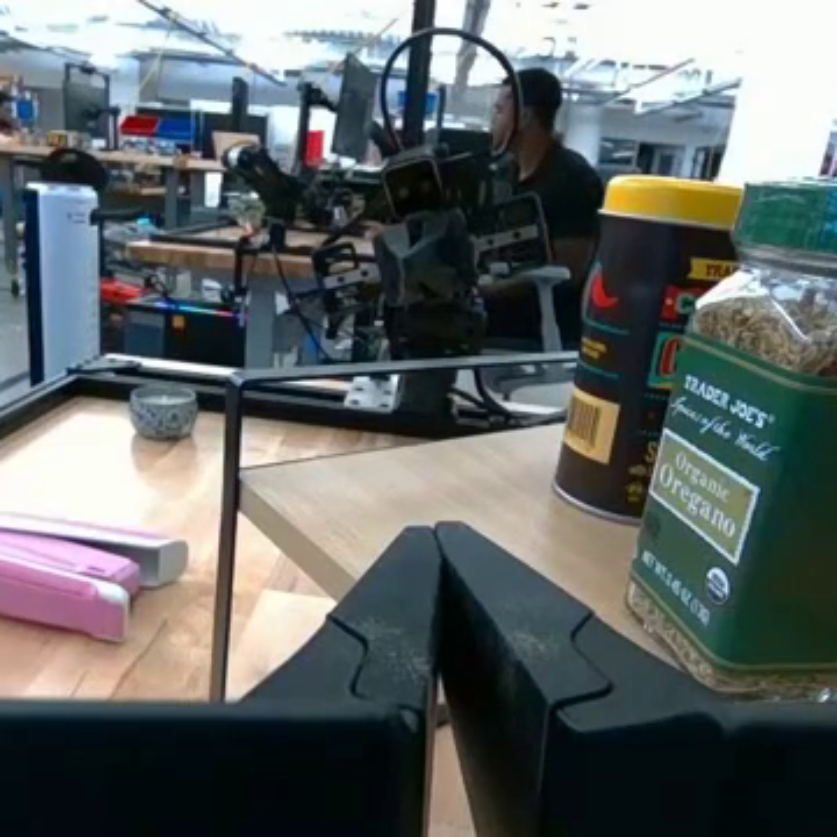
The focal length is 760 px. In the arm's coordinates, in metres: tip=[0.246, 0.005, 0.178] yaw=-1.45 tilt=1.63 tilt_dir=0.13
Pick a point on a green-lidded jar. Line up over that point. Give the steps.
Green-lidded jar: pixel (807, 442)
Going straight down, the gripper lands: below the picture
Gap right in the picture: about 0.077 m
Gap up in the picture: about 0.043 m
Picture right, in the arm's axes = (cos(yaw), sin(yaw)) = (cos(-1.45), sin(-1.45)) = (0.121, -0.993)
Picture up, in the arm's axes = (-sin(yaw), cos(yaw)) = (0.993, 0.121)
Move = gap right * picture right + gap up * picture up = 0.077 * (0.121, -0.993) + 0.043 * (0.993, 0.121) = (0.052, -0.071) m
Target = tip + move = (0.246, 0.005) + (0.052, -0.071) = (0.298, -0.066) m
Length of the move = sqrt(0.052^2 + (-0.071)^2) = 0.088 m
Lined up to begin with (within 0.02 m)? 0.088 >= 0.02, so no
